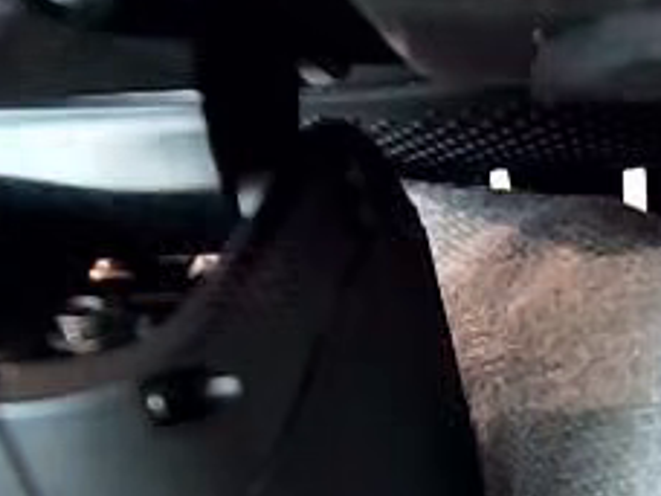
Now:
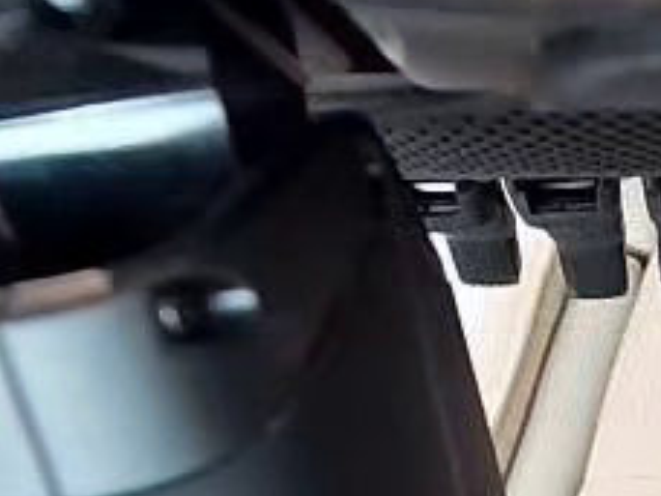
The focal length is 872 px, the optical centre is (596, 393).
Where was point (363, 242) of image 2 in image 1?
on the gripper
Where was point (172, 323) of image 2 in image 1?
on the gripper
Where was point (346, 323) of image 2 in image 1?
on the gripper
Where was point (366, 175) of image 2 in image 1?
on the gripper
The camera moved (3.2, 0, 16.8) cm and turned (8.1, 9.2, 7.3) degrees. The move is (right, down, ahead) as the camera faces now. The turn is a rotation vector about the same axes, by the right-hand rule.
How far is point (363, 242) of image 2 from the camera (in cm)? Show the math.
Match in image 1: it moves with the camera, so can't triangulate
Estimated depth ≈ 5.9 cm
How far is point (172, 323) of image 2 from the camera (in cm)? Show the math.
Match in image 1: it moves with the camera, so can't triangulate
Estimated depth ≈ 4.5 cm
